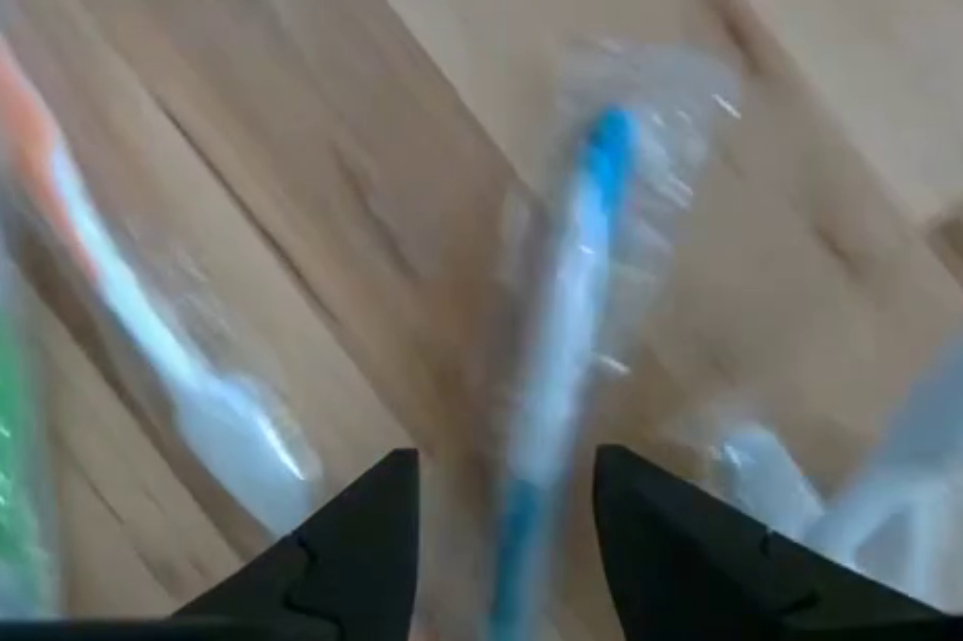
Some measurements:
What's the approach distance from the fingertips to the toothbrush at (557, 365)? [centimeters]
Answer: Something like 1.1 centimeters.
